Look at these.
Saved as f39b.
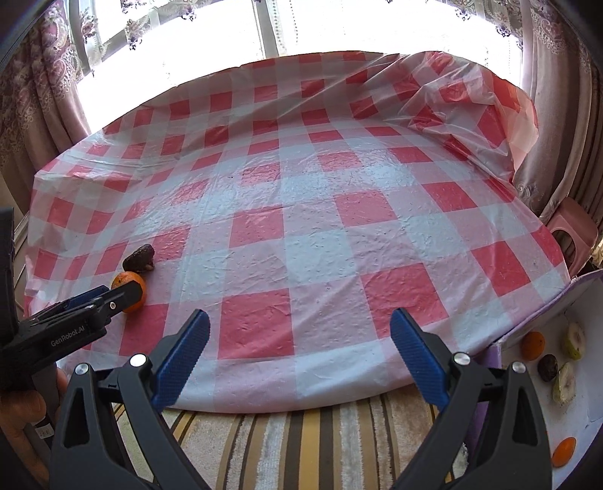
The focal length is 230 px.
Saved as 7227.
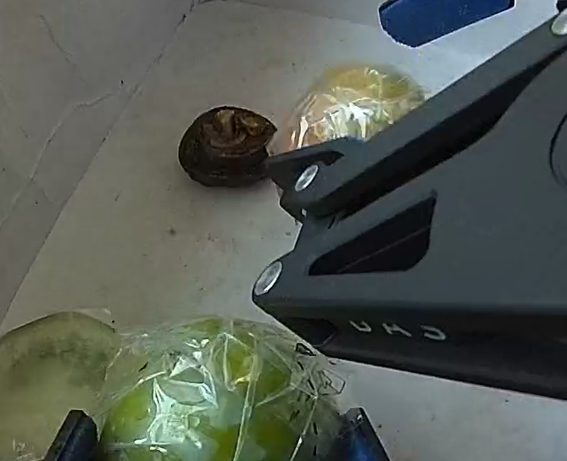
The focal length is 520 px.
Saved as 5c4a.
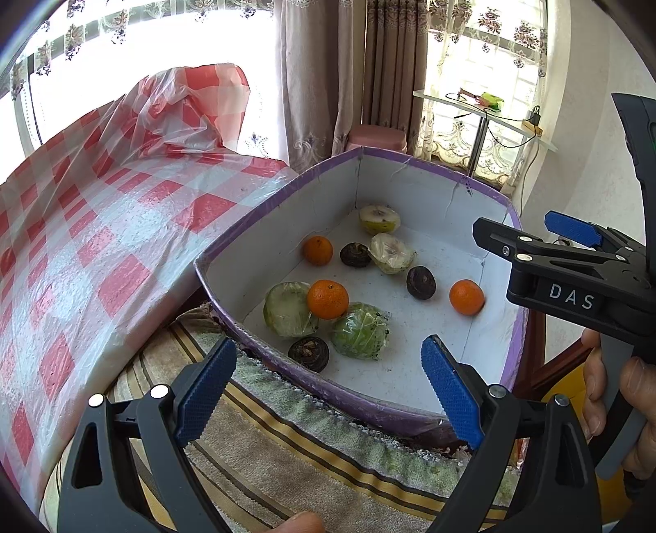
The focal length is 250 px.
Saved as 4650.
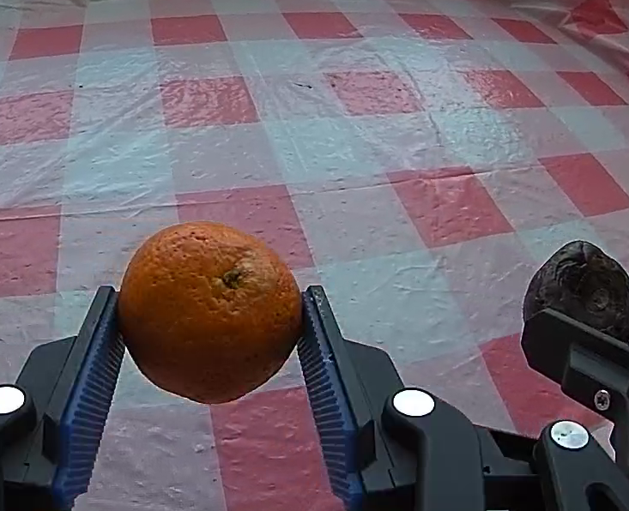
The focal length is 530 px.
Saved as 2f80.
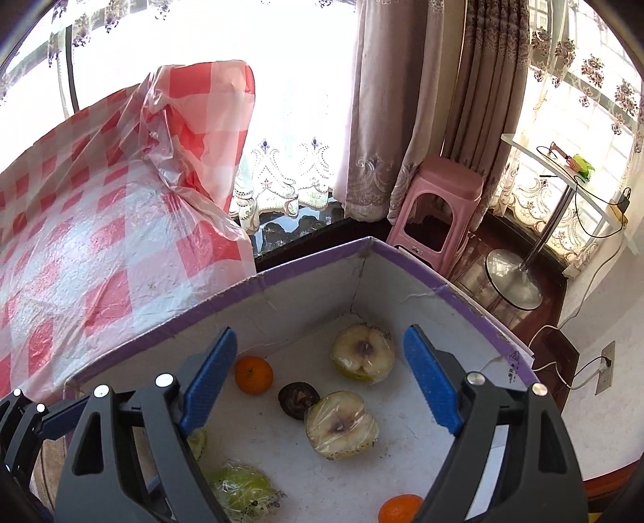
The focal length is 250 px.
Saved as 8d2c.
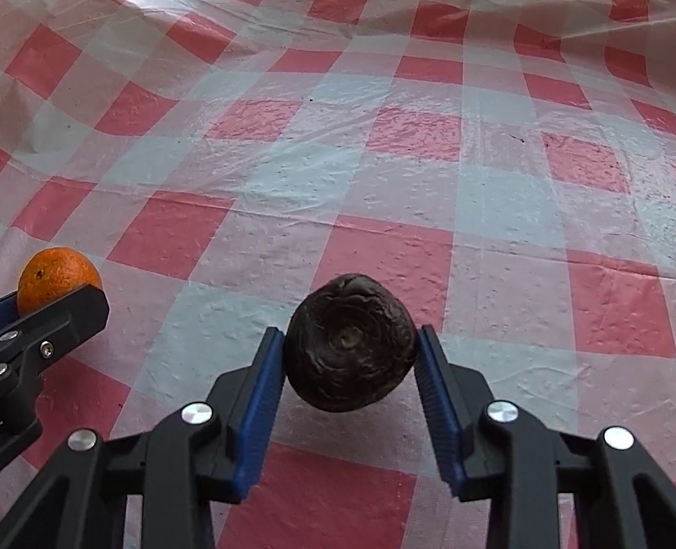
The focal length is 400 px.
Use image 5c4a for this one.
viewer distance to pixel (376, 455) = 11 cm
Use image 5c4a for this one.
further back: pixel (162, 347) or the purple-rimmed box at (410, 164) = The purple-rimmed box at (410, 164)
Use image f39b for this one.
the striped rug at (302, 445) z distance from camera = 10 cm
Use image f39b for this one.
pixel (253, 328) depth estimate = 16 cm
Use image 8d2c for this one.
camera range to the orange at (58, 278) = 13 cm
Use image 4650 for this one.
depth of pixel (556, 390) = 21 cm
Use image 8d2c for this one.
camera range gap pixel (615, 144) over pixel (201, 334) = 7 cm
